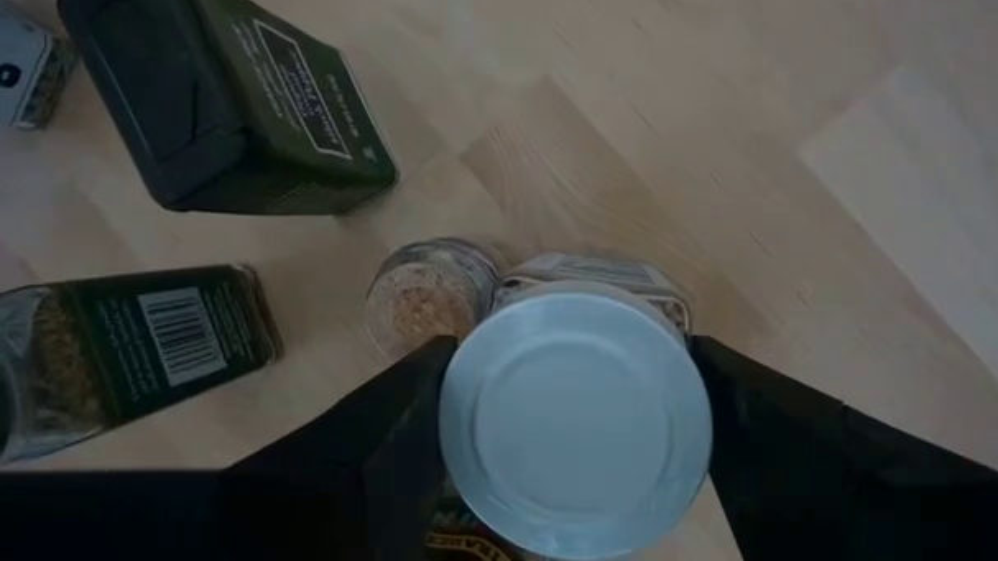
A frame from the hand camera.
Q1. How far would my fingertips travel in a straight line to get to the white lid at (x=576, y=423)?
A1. ~2.5 centimeters.

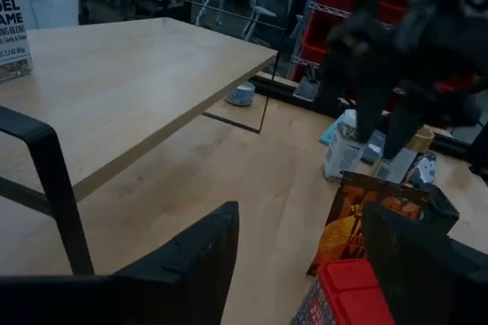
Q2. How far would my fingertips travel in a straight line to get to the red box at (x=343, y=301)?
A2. ~11.5 centimeters.

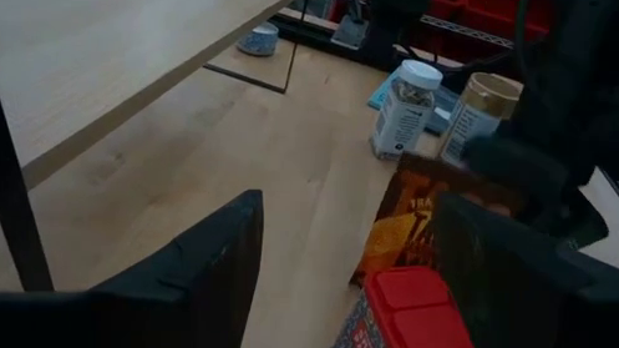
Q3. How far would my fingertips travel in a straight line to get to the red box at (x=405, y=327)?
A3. ~11.4 centimeters.

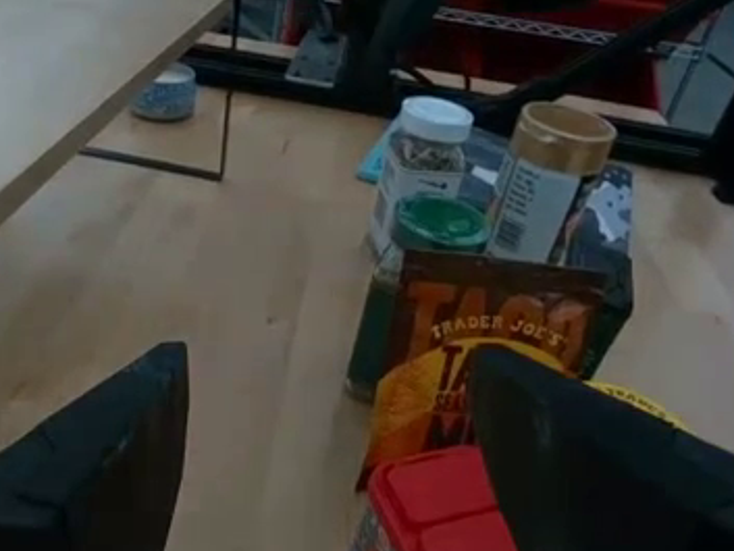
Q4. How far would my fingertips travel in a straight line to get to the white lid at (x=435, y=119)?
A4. ~32.8 centimeters.

